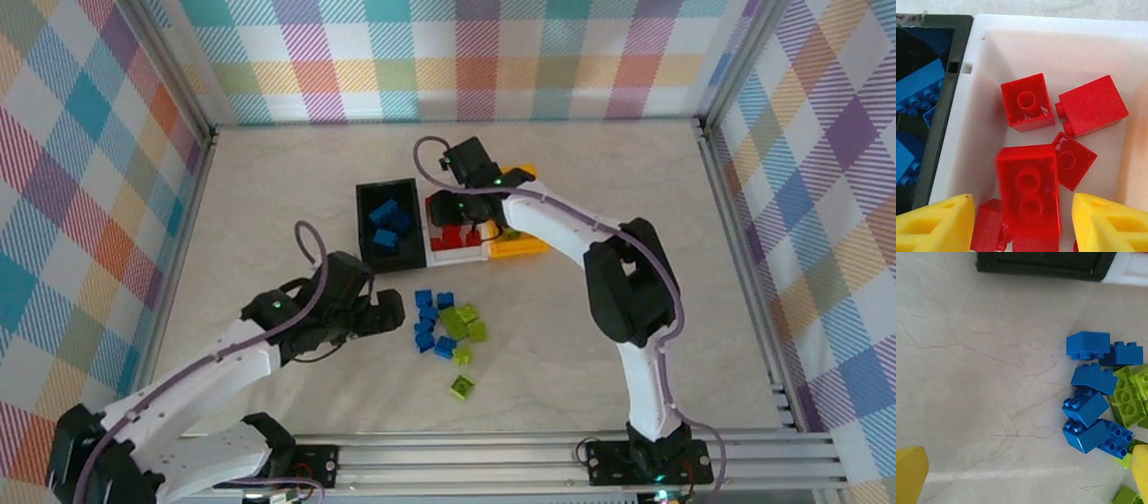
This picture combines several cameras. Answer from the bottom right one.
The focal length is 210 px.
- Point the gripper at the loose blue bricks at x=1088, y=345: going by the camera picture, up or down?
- Go up to aim at the loose blue bricks at x=1088, y=345.
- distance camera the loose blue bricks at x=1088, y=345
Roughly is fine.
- 190 mm.
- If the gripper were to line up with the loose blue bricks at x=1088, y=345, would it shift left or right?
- Hmm, right.
